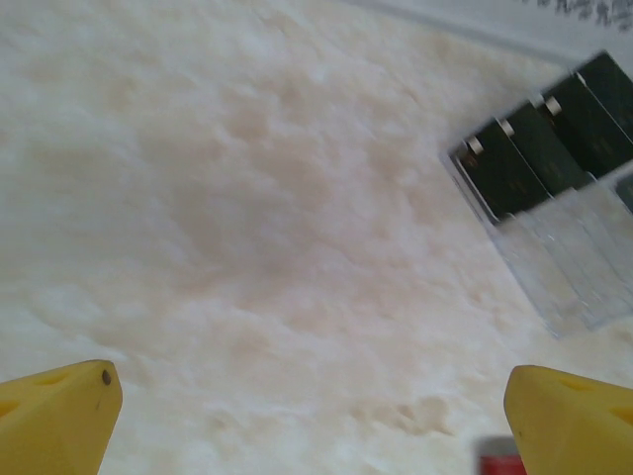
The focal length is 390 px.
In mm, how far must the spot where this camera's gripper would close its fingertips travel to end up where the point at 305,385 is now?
192

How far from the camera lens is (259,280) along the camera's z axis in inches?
11.65

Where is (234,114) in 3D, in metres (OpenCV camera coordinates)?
(-0.068, -0.114, 0.350)

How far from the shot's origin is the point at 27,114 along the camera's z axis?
0.306 m

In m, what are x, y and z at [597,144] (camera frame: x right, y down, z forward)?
(0.239, -0.079, 0.319)

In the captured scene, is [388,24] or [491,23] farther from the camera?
[491,23]

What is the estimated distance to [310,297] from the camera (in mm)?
300

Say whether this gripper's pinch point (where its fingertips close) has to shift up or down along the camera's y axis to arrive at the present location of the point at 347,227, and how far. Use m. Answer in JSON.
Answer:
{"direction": "up", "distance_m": 0.046}

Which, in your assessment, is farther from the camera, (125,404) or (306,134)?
(306,134)

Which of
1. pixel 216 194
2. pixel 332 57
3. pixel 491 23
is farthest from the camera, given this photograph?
pixel 491 23

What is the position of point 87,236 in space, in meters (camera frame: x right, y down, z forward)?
(-0.161, -0.003, 0.280)

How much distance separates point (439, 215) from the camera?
1.172 ft

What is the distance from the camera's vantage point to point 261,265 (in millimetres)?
301

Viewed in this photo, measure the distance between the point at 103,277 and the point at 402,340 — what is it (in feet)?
0.739

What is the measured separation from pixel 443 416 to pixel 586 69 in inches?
12.06

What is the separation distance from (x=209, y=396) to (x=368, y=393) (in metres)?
0.112

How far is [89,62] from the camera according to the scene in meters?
0.337

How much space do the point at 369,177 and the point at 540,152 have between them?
14.6 centimetres

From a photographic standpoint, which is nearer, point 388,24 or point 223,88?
point 223,88

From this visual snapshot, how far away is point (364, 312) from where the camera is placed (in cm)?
30.5

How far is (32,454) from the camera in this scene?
0.065m

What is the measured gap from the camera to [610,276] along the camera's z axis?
34.5 centimetres

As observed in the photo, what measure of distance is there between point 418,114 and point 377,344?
0.796ft

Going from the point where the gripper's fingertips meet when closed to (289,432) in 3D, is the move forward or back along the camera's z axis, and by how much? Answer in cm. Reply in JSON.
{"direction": "forward", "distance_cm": 16.6}

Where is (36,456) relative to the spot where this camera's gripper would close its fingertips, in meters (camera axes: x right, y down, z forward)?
(-0.048, 0.003, -0.028)

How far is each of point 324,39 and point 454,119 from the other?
162mm

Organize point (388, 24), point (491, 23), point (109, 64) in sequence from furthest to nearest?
point (491, 23) > point (388, 24) > point (109, 64)
